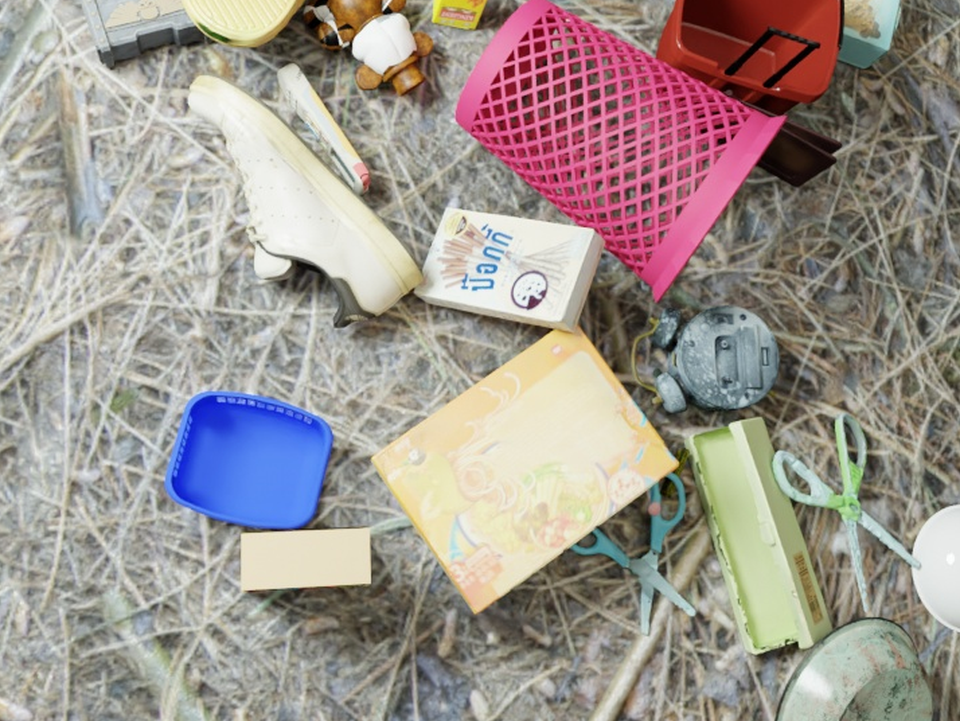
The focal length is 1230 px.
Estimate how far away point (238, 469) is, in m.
0.926
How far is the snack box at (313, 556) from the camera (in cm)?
91.3
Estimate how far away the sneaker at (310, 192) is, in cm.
99.8
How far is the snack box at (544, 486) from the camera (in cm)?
97.9
